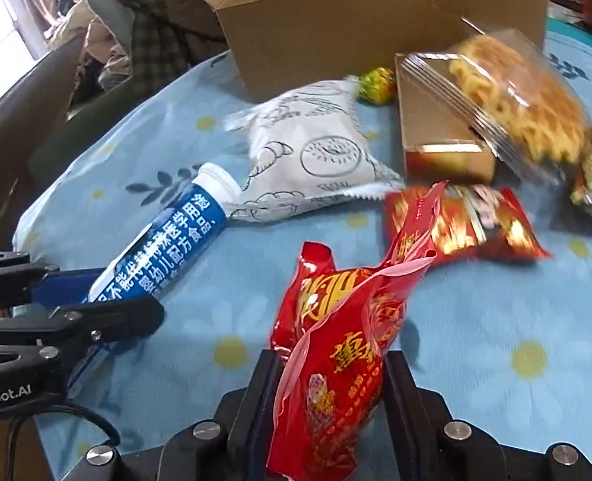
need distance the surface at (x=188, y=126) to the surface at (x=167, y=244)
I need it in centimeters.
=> 14.7 centimeters
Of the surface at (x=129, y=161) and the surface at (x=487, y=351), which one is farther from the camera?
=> the surface at (x=129, y=161)
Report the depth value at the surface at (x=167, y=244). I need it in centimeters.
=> 16.9 centimeters
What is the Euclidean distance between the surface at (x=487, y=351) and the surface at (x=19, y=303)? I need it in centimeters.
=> 21.6 centimeters
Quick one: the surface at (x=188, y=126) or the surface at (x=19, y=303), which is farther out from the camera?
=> the surface at (x=188, y=126)
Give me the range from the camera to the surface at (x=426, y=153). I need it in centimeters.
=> 15.6 centimeters
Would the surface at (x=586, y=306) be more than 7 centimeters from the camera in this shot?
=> yep
